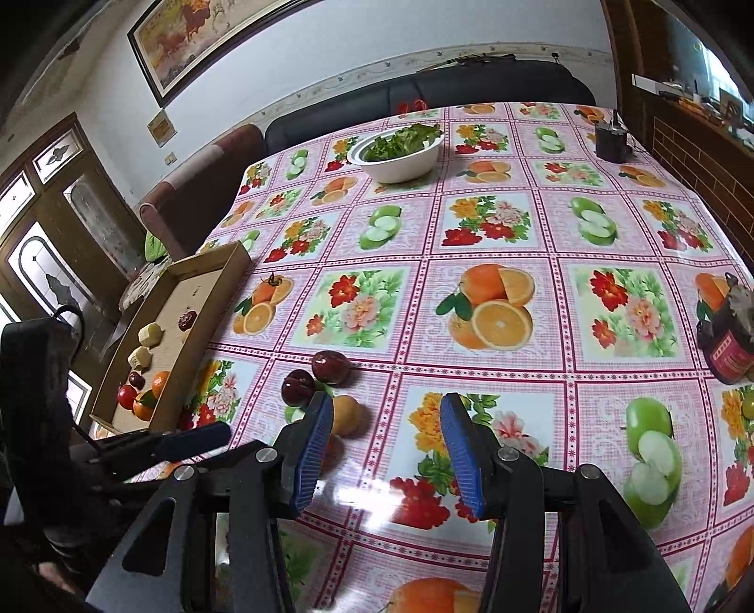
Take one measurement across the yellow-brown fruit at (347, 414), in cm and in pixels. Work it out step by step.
Actual size ≈ 2.7 cm
Edge pixels: (346, 436), (348, 395)
Size in the image = √((348 - 346)² + (436 - 395)²) = 41 px
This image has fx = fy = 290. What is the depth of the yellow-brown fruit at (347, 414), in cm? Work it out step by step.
Distance from the camera = focal length × actual size / size in the image = 290 × 2.7 / 41 = 19.1 cm
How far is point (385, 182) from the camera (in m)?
0.394
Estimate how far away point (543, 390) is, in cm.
16.7
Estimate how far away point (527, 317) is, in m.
0.204
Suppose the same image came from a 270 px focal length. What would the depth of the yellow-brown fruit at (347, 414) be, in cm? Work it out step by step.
Distance from the camera = focal length × actual size / size in the image = 270 × 2.7 / 41 = 17.8 cm
